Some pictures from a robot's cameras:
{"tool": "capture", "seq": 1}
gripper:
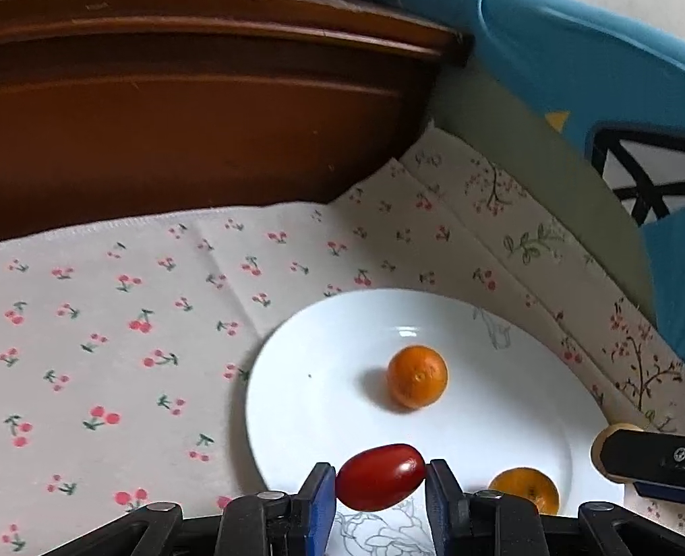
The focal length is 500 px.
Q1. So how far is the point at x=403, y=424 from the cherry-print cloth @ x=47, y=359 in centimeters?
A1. 18.7 centimetres.

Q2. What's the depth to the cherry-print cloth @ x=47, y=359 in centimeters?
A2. 22.4 centimetres.

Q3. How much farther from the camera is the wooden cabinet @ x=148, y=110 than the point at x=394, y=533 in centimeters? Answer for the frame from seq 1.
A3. 12.3 centimetres.

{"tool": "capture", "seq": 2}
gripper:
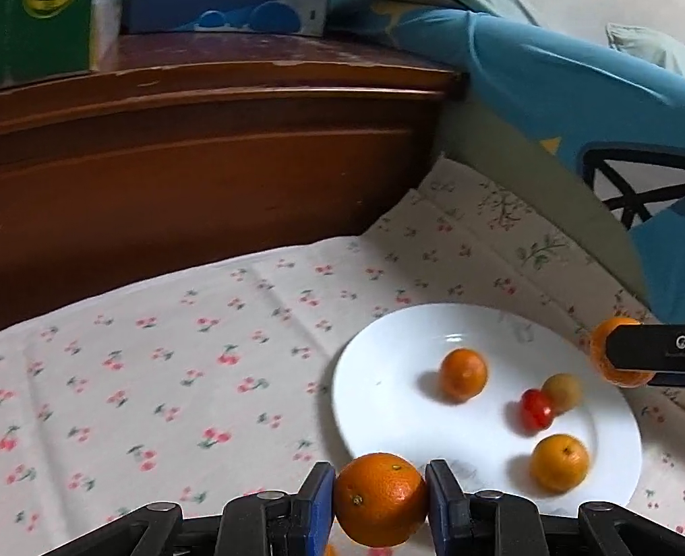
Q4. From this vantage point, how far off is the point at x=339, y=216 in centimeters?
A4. 45.7 centimetres.

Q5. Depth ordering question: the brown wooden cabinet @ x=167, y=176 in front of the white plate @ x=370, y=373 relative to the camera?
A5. No.

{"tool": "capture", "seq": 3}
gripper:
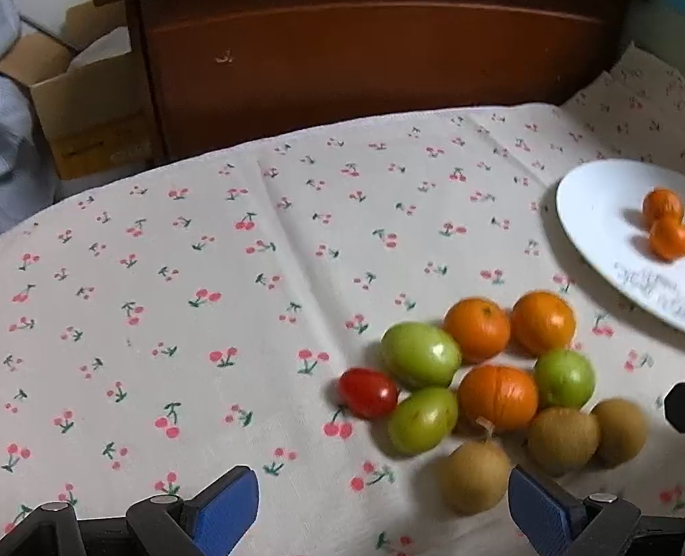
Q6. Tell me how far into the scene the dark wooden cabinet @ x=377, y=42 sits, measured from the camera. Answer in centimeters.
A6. 39.4 centimetres.

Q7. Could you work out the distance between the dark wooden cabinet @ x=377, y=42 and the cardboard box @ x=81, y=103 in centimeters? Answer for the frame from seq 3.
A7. 31.9 centimetres.

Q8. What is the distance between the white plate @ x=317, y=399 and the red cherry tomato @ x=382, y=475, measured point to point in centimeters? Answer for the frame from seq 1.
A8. 11.1 centimetres.

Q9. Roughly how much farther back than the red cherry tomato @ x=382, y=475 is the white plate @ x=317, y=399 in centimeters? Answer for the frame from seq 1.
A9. 10.8 centimetres.

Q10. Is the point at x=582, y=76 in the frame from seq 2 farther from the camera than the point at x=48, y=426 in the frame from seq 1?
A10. Yes.

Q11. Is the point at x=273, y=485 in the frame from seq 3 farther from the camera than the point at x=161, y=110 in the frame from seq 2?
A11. No.

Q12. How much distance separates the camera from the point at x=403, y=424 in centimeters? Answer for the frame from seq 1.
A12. 24.3 centimetres.

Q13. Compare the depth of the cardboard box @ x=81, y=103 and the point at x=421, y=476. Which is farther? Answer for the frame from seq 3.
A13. The cardboard box @ x=81, y=103.

